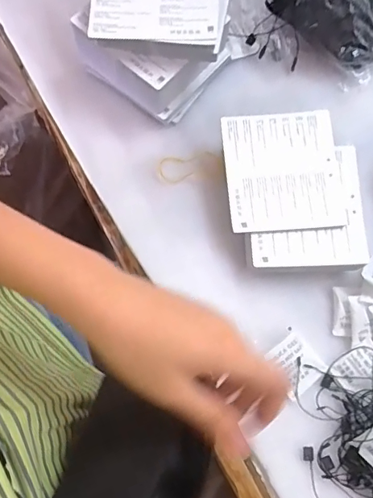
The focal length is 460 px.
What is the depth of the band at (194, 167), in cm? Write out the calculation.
Edges: (156, 171), (223, 163)
Physical size ~ 5.7 cm
Size in the image = sqrt((223 - 156)**2 + (171 - 163)**2) = 67 px
Depth = focal length * physical size / size in the image = 460 * 5.7 / 67 = 39.1 cm
